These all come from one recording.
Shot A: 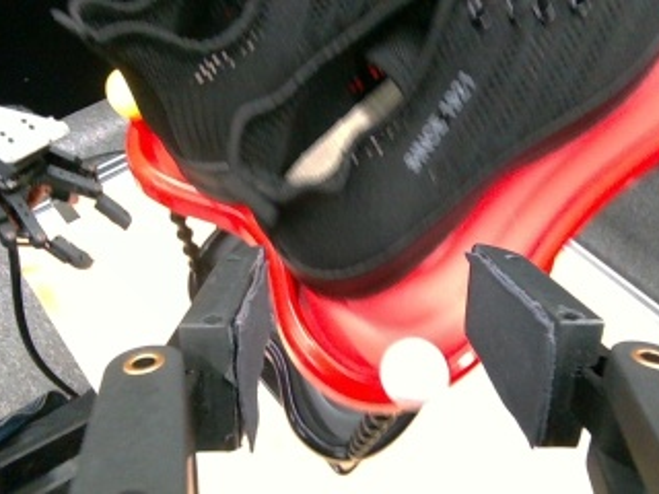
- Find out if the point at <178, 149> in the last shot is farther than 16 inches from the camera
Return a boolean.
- False
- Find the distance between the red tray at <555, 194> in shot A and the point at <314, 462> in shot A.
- 15.3 inches.
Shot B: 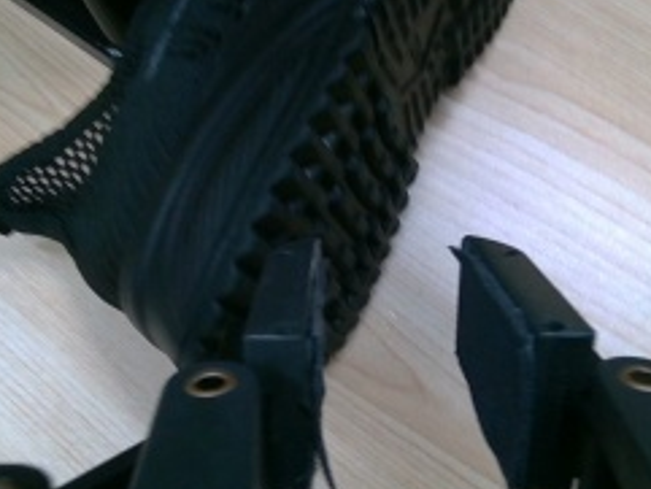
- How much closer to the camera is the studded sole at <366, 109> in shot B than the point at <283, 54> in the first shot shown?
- 2.0 inches.
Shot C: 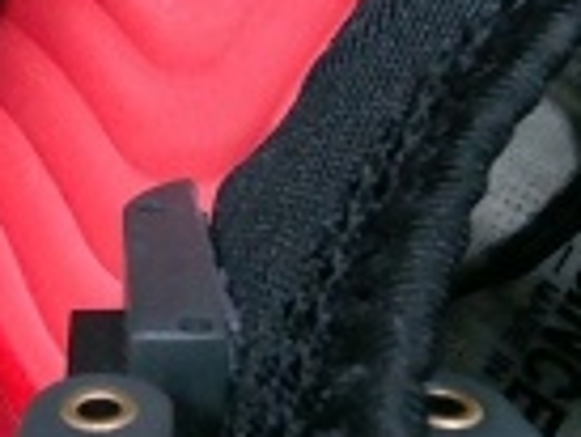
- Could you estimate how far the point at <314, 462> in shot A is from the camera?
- 19.2 inches.
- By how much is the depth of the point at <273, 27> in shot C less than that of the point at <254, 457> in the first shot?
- 10.1 inches.
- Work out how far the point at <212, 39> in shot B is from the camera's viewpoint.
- 6.3 inches.
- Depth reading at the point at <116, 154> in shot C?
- 9.2 inches.
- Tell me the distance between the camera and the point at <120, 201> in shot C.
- 9.2 inches.
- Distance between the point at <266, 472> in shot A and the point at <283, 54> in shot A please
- 17.1 inches.
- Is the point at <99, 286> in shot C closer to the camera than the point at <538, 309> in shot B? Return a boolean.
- False
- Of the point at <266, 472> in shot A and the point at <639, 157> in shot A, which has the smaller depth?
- The point at <639, 157> in shot A.
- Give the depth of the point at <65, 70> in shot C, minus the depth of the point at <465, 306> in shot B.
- 5.3 inches.
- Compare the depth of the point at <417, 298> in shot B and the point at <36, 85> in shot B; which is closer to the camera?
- The point at <417, 298> in shot B.
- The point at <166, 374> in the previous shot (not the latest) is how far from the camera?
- 8.0 inches.
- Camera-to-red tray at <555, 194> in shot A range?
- 9.4 inches.
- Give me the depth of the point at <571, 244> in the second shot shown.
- 8.4 inches.
